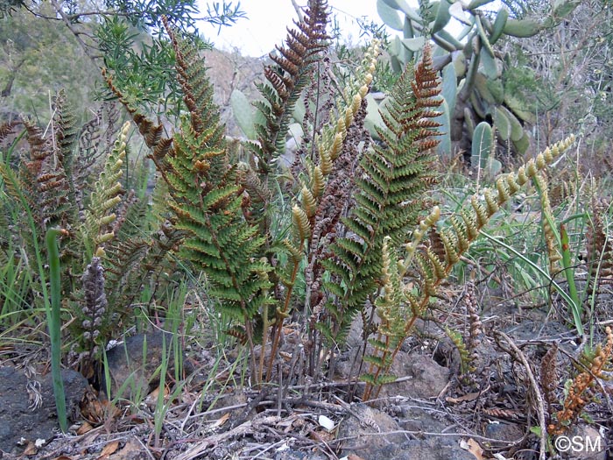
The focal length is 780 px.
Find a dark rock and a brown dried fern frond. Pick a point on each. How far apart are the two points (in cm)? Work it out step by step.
Dark rock: at (137, 364), depth ~ 59.7 cm
Brown dried fern frond: at (583, 385), depth ~ 51.4 cm
Offset in the image plane ~ 31.0 cm
Depth offset = 59.7 - 51.4 = 8.3 cm
Straight-line distance = sqrt(offset in the image plane**2 + depth offset**2) = sqrt(31.0**2 + 8.3**2) = 32.1 cm
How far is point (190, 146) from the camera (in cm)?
50.2
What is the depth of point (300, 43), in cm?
57.5
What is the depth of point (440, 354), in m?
0.66
